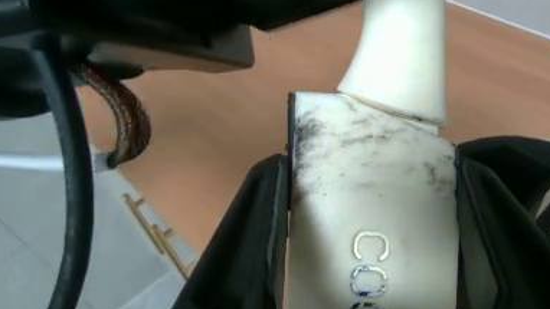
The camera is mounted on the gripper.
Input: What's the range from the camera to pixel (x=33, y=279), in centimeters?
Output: 116.6 cm.
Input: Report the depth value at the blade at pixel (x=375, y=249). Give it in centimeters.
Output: 11.8 cm.
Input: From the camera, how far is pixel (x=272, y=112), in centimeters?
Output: 71.1 cm.
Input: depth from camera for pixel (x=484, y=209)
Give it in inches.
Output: 4.1 in.
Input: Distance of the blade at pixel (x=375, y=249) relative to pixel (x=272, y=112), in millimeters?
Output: 600 mm.
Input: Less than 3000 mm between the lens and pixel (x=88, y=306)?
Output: Yes.
